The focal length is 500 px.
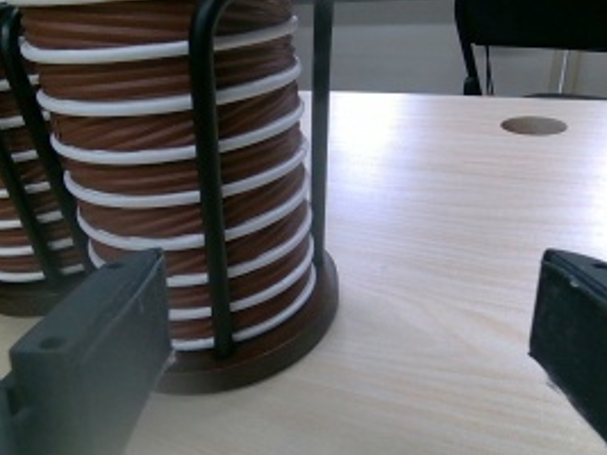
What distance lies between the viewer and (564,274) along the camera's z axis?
87 mm

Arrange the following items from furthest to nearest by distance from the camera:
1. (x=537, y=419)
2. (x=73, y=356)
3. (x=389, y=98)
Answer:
(x=389, y=98), (x=537, y=419), (x=73, y=356)

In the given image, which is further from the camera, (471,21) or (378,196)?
(471,21)

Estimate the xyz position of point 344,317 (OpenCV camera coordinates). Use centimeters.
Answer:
(1.8, 3.9, 21.1)

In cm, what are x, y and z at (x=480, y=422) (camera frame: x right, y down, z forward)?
(5.8, 6.4, 15.8)

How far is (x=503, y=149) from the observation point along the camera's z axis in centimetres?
36.2

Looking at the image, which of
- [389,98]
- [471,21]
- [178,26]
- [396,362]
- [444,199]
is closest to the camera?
[178,26]

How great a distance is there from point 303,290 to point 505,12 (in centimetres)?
95.1

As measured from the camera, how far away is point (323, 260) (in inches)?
8.56

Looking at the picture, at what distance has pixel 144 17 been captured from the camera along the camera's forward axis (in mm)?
129

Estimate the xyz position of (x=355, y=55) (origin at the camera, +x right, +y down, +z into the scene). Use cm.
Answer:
(18.1, -59.0, 172.2)

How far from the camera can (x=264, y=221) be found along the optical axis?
0.545ft

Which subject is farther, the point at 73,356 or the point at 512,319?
the point at 512,319

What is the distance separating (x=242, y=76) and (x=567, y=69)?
1548mm

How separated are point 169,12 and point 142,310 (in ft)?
0.270

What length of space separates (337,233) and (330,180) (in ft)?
0.244

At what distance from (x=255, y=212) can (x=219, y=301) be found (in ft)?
0.105

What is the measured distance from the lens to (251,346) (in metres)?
0.181

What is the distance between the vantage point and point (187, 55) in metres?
0.136

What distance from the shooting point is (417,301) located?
216 millimetres

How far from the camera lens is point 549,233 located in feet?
0.837

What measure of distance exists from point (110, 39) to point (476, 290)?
173mm

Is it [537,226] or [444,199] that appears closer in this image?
[537,226]
